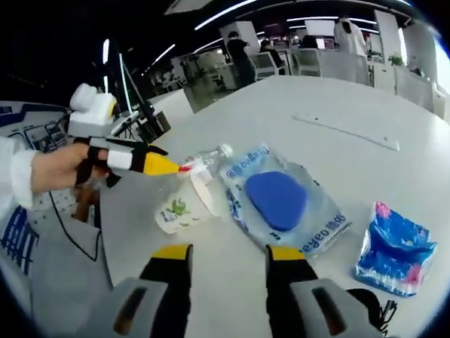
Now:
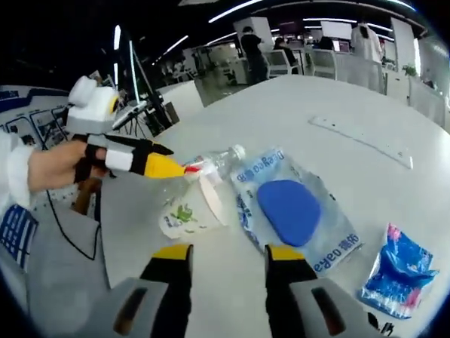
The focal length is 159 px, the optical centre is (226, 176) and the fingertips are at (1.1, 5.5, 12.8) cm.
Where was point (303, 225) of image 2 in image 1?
[289, 210]
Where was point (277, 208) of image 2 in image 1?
[264, 197]
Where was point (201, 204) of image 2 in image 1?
[194, 198]
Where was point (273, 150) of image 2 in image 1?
[259, 146]
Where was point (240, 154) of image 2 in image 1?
[227, 152]
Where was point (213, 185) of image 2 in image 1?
[205, 183]
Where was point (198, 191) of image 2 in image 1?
[190, 186]
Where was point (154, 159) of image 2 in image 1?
[151, 157]
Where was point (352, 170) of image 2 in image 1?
[336, 158]
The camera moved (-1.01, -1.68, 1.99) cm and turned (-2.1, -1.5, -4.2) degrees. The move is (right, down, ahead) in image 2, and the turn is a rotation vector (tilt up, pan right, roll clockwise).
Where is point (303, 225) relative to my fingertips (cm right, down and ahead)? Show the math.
Match in image 1: (289, 210)
Lens distortion: too large to triangulate
Depth by eye ≈ 17.6 cm
Right of the camera ≈ 9.6 cm
Down from the camera ≈ 6.1 cm
Offset = (right, down, depth) − fingertips = (9.6, 6.1, 17.6) − (1.1, 5.5, 12.8) = (8.5, 0.6, 4.8) cm
If I closed now, would that point be between the fingertips? no
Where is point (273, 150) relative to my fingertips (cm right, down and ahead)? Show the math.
Match in image 1: (259, 146)
Lens distortion: small
With the camera's turn undone = (259, 146) rotated by (2.1, 1.5, 4.2) degrees = (266, 142)
Shift in y = 142 − 150 = -8 px, too small to triangulate
Depth by eye ≈ 26.3 cm
Right of the camera ≈ 8.2 cm
Down from the camera ≈ -4.5 cm
Offset = (right, down, depth) − fingertips = (8.2, -4.5, 26.3) − (1.1, 5.5, 12.8) = (7.1, -10.0, 13.5) cm
If I closed now, would that point be between the fingertips? no
